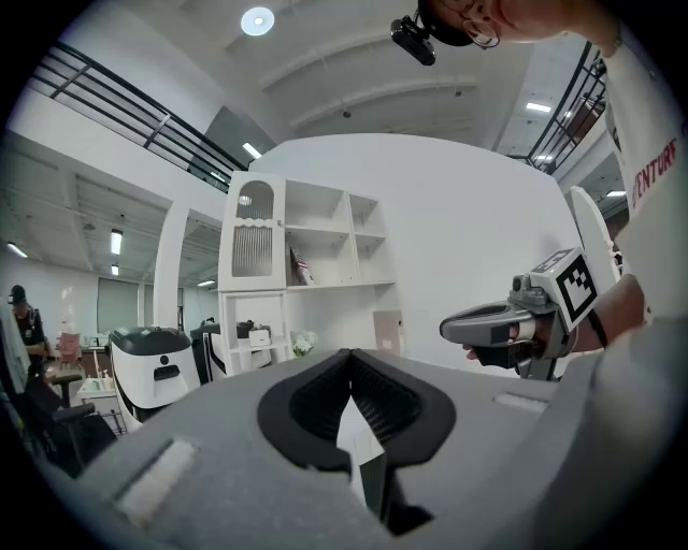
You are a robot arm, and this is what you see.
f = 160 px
Input: Estimate how far the surface at [290, 348] lies from the surface at [475, 152] in the physical scene. No need to be exact.
Output: That's roughly 88 inches.
Input: Estimate how far the surface at [225, 289] lies from the surface at [409, 146] in the physical scene. No need to be exact.
Output: That's roughly 77 inches.
Input: Estimate how far the surface at [253, 165] lies from the surface at [353, 306] in the physical scene. No need to be exact.
Output: That's roughly 111 inches.
Input: Where along the depth axis is the surface at [353, 306], counting from the camera? No need to be exact.
Output: Close to 50 inches.
Input: I need to know which of the surface at [409, 146] and the surface at [225, 289] is farther from the camera.
Output: The surface at [409, 146] sits farther back.
Input: How far does the surface at [253, 165] lie from the point of view of this shot? No need to be exact.
Output: Around 88 inches.
Input: Which of these two is further from the camera: the surface at [475, 152], the surface at [290, 348]?
Output: It would be the surface at [475, 152].
Input: Need depth of the surface at [221, 268] from the camera. No need to be exact.
Output: 23 inches, roughly.
